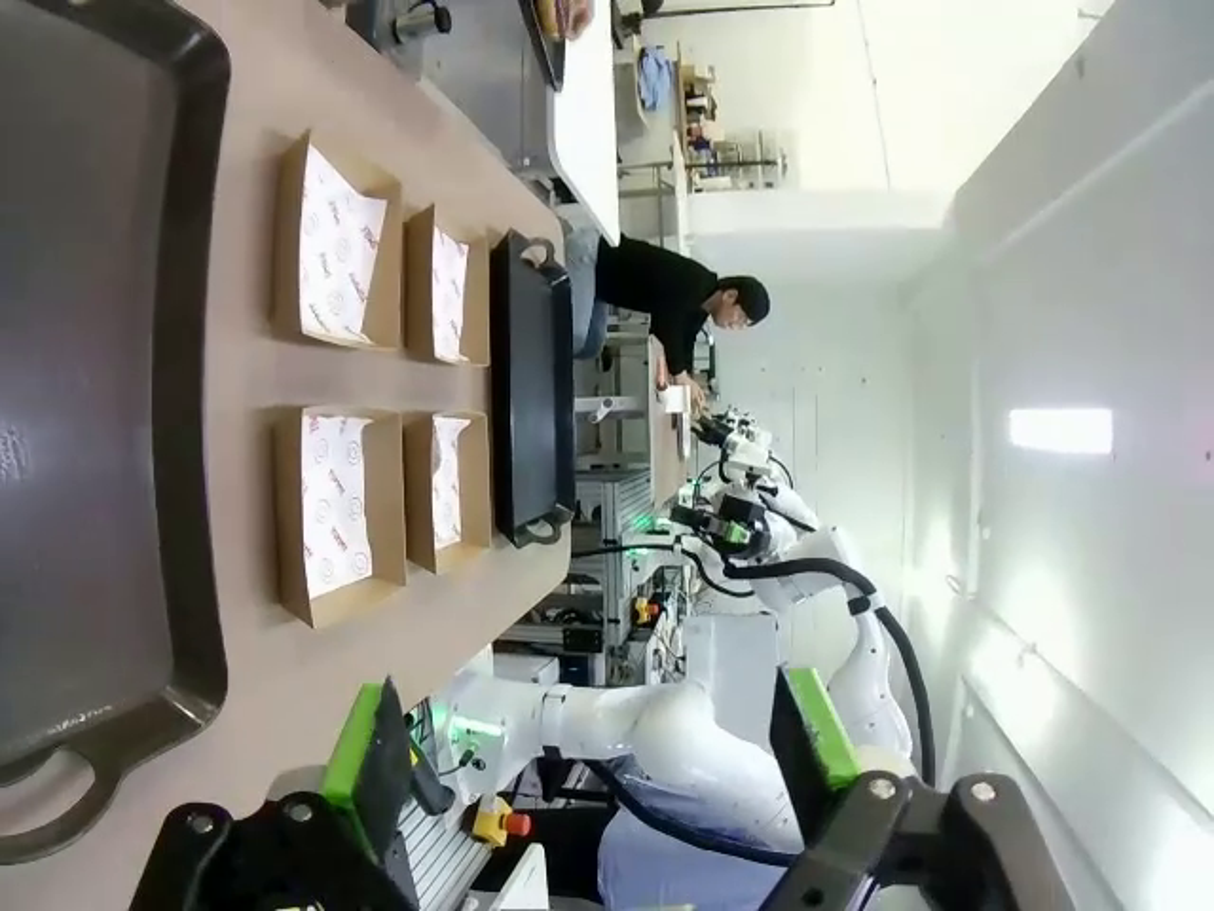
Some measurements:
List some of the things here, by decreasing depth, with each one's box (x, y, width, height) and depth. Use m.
ceiling light: [1009, 408, 104, 48], 2.262 m
black rectangular tray: [491, 232, 84, 315], 0.938 m
brown cardboard box: [404, 412, 89, 163], 0.586 m
brown cardboard box: [402, 207, 87, 159], 0.579 m
brown cardboard box: [273, 131, 131, 220], 0.537 m
brown cardboard box: [273, 406, 133, 222], 0.529 m
dark metal baking tray: [0, 0, 230, 864], 0.272 m

